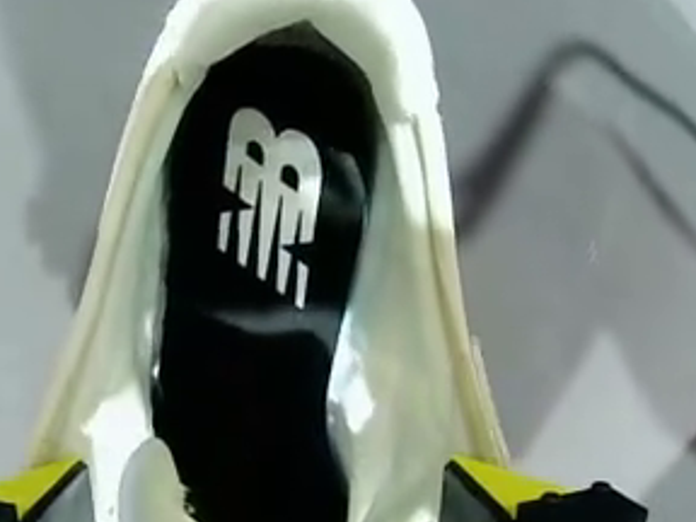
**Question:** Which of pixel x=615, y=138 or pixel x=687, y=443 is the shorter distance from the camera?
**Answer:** Pixel x=615, y=138

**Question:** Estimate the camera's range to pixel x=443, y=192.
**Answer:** Approx. 4.4 in

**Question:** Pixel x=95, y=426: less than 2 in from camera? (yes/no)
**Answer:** No

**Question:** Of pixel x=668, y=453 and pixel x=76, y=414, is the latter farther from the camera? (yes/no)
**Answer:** No

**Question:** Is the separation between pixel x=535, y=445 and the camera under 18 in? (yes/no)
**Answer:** Yes

